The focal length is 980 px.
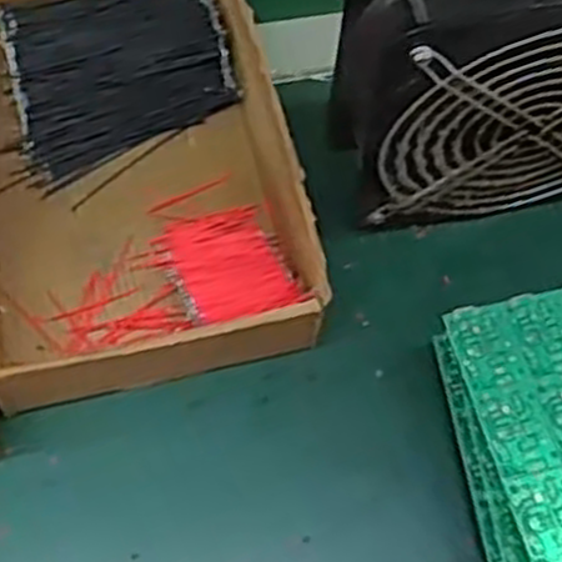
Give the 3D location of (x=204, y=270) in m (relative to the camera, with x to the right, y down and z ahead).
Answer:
(-0.036, -0.005, 0.459)

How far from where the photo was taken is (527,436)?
0.404 metres

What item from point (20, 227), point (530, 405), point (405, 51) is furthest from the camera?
point (20, 227)

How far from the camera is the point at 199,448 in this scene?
43.4cm

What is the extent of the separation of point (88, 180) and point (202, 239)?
0.069 metres

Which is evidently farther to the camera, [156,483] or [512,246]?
[512,246]

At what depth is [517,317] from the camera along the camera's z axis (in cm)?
42.4

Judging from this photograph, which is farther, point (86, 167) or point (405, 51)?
point (86, 167)

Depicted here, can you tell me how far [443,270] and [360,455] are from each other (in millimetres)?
104

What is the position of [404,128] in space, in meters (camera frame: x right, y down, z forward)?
(0.051, -0.064, 0.403)

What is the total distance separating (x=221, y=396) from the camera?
44.6 centimetres

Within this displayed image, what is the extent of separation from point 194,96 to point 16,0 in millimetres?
112

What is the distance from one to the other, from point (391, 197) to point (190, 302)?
0.344ft

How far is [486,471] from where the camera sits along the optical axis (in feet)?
1.335

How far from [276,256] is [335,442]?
0.092m

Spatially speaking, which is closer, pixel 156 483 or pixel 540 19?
pixel 540 19

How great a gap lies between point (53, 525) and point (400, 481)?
148 mm

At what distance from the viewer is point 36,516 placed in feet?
1.368

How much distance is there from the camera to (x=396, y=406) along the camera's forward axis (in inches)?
17.59

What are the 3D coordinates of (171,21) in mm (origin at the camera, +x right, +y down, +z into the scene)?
(-58, -138, 507)

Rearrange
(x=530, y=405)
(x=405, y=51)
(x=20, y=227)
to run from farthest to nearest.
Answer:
1. (x=20, y=227)
2. (x=530, y=405)
3. (x=405, y=51)

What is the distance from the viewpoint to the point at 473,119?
1.343ft

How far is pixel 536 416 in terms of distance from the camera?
0.408 meters
